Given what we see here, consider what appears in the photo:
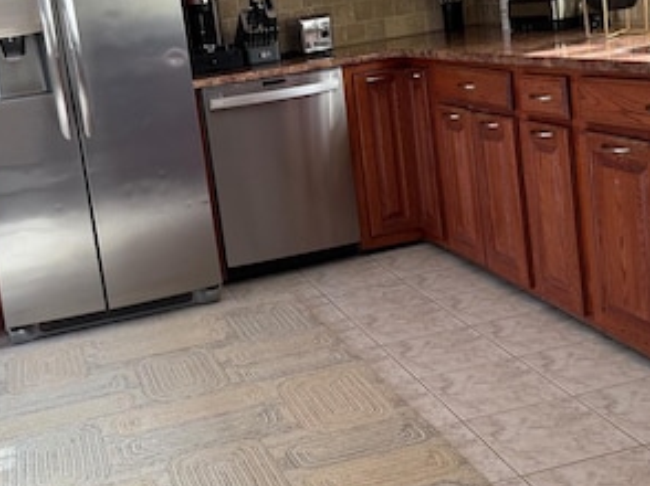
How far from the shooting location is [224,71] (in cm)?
387

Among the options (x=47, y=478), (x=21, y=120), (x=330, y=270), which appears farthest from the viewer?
(x=330, y=270)

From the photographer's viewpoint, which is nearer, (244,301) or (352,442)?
(352,442)

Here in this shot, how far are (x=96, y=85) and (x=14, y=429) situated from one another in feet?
4.30

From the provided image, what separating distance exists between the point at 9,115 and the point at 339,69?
1.34 m

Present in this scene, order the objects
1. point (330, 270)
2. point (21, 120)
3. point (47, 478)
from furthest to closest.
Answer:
point (330, 270), point (21, 120), point (47, 478)

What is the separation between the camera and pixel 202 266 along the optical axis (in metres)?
3.80

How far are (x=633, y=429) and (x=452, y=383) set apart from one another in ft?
1.81

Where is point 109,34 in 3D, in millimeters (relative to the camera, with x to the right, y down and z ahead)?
(-809, -783, 3446)

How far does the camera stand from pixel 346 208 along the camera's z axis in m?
4.06

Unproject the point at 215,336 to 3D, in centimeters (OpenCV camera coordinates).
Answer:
(-40, 34, 347)

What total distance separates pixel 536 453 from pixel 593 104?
1.00m

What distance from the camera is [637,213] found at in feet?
8.75

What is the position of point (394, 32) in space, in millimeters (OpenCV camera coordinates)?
(340, -1040, 4610)

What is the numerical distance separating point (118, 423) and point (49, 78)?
4.40 feet

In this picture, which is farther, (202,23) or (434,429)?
(202,23)

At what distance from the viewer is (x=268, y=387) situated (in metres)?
2.97

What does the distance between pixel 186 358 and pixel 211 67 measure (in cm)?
129

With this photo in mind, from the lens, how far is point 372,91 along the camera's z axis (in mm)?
3979

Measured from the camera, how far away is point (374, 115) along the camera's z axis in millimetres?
4009

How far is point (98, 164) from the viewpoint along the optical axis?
355cm

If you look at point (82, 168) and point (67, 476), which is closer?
point (67, 476)

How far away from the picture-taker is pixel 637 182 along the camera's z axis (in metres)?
2.63
